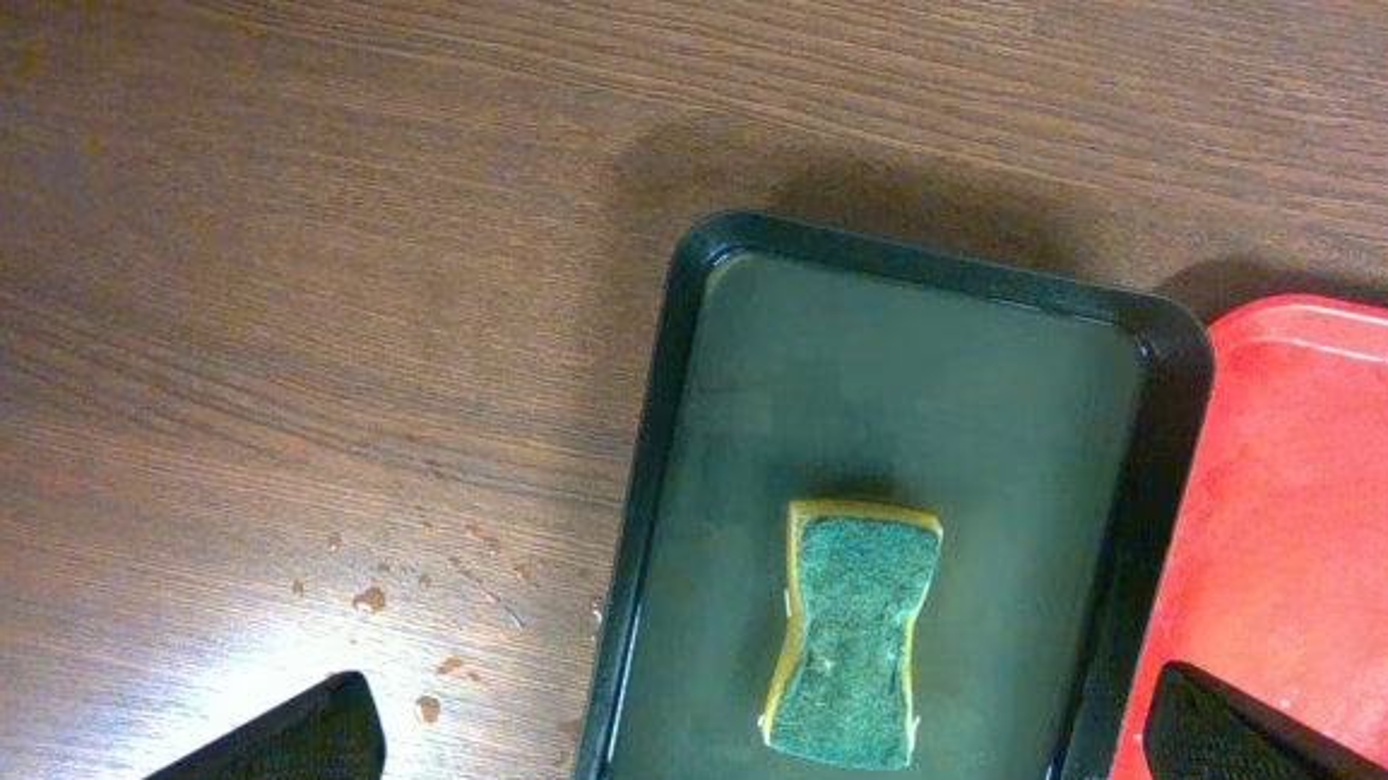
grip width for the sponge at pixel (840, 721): 0.045 m
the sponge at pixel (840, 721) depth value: 0.288 m
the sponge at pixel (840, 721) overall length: 0.098 m
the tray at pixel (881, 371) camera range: 0.305 m
